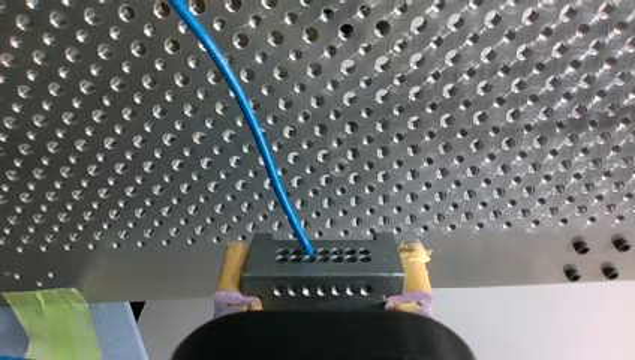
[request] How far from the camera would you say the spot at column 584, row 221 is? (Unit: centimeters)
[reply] 32.7 cm
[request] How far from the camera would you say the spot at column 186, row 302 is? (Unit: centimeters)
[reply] 97.3 cm
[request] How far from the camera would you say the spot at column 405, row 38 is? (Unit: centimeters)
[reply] 25.2 cm
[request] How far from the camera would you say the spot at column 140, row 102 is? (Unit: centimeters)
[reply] 28.1 cm
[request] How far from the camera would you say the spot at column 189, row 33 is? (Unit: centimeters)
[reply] 25.4 cm
